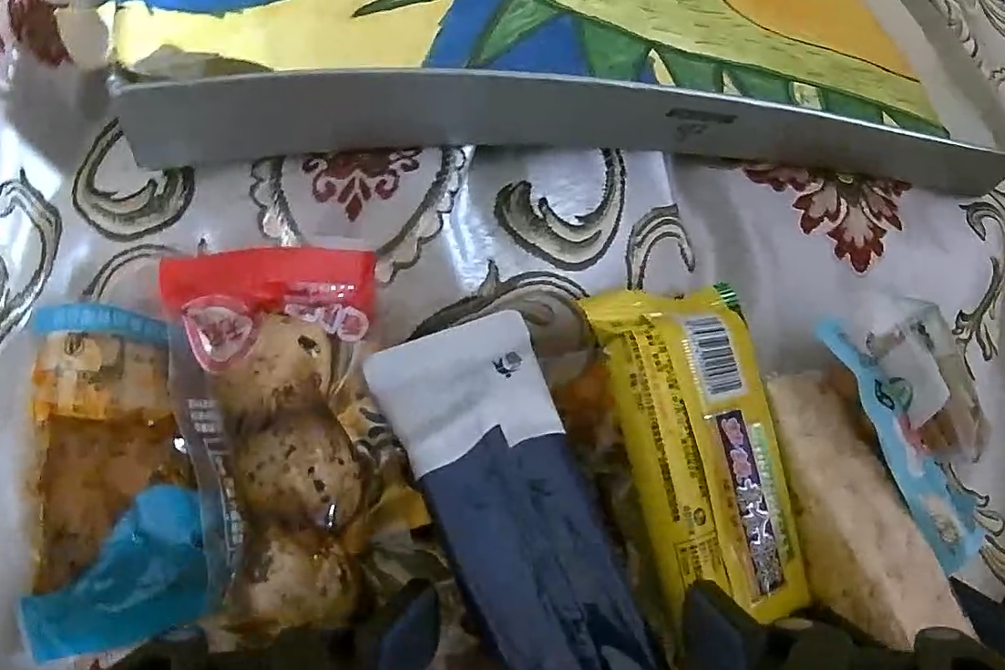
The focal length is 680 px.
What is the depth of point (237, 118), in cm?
14.6
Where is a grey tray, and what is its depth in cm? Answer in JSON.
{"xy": [556, 117], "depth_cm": 17.7}
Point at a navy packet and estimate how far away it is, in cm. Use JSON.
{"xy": [528, 517], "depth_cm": 15.0}
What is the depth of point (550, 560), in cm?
14.7
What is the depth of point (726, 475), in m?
0.171
